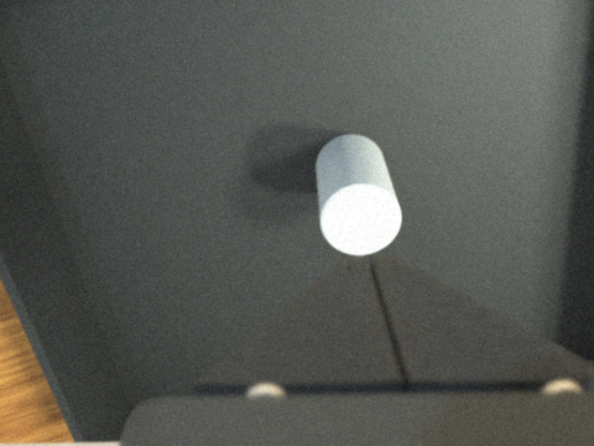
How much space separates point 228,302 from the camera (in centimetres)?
32.9

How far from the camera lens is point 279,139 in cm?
28.3

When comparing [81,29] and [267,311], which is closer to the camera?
[81,29]

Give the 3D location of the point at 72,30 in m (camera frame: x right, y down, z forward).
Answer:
(-0.095, -0.081, 0.259)

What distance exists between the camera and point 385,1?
0.25m

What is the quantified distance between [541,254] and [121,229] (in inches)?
8.48

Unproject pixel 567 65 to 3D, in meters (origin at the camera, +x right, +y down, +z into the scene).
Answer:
(0.119, -0.069, 0.267)

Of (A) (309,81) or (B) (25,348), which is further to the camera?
(B) (25,348)

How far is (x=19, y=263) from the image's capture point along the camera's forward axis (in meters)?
0.26

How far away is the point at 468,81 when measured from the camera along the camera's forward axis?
0.886 feet

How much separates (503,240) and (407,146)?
0.245ft

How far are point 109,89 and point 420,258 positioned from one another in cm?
17.2

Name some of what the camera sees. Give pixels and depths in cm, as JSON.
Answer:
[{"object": "cylinder", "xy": [355, 196], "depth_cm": 23.7}, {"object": "bin", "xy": [224, 125], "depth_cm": 28.0}]

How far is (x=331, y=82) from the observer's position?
270 mm

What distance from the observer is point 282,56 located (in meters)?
0.26

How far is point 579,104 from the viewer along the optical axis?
0.904 ft

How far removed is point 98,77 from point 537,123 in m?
0.20

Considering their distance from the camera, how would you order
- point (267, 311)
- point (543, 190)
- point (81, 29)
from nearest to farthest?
point (81, 29), point (543, 190), point (267, 311)
